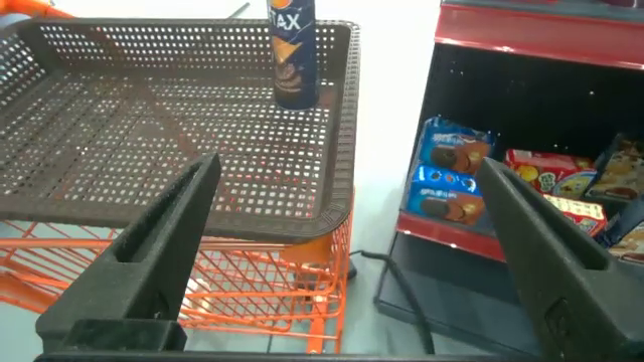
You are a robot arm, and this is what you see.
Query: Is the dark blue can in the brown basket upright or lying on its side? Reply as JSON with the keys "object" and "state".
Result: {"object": "dark blue can", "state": "upright"}
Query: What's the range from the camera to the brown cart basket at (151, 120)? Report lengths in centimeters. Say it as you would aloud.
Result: forty-five centimetres
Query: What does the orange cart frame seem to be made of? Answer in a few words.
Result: Metal wire
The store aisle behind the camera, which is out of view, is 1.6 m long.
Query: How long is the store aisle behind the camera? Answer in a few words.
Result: 1.6 m long
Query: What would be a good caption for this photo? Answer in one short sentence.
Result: A gripper faces a shopping cart and a shelf of packaged snacks.
